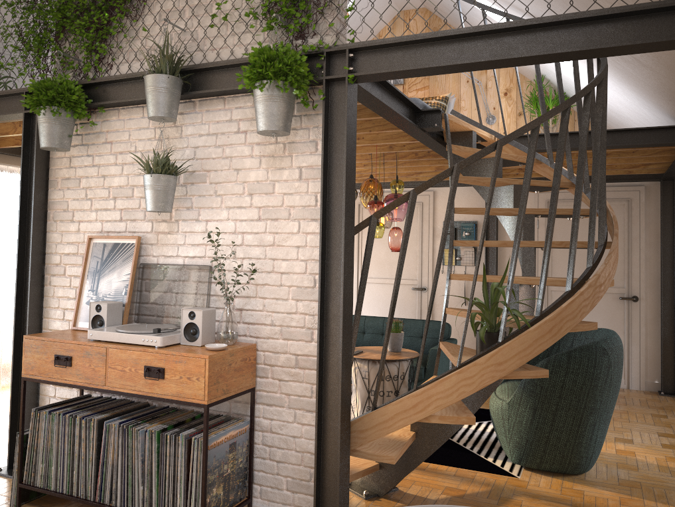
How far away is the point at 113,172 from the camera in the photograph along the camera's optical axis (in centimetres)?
368

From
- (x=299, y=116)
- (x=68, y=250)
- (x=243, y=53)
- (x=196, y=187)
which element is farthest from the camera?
(x=68, y=250)

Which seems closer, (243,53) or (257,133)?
(243,53)

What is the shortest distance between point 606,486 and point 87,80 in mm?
4242

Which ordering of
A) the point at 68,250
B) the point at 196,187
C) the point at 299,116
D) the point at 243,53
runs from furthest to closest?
the point at 68,250 → the point at 196,187 → the point at 299,116 → the point at 243,53

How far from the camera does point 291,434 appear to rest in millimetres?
3145

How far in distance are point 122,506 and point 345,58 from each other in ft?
8.36

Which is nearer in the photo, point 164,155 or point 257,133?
point 257,133

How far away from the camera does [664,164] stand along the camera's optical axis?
5.80m

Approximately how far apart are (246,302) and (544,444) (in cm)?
225

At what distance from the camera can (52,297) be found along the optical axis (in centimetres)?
388

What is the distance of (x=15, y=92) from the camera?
392 cm

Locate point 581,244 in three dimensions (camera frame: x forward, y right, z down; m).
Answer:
(3.63, 1.51, -0.05)

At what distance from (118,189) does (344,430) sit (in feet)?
6.62

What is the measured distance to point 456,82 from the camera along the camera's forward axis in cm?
751

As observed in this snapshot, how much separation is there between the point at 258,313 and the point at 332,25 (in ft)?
5.16

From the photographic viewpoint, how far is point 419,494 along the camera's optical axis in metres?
3.66

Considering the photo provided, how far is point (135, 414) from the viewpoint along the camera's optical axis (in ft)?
10.7

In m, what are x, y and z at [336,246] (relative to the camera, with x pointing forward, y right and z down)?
(3.01, -0.01, -0.04)

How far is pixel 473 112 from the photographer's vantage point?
7.43 m

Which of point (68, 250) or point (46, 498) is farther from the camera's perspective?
point (68, 250)

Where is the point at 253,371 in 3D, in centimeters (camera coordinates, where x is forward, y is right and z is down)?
(318, -45, 63)

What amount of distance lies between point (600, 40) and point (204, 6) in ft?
7.11
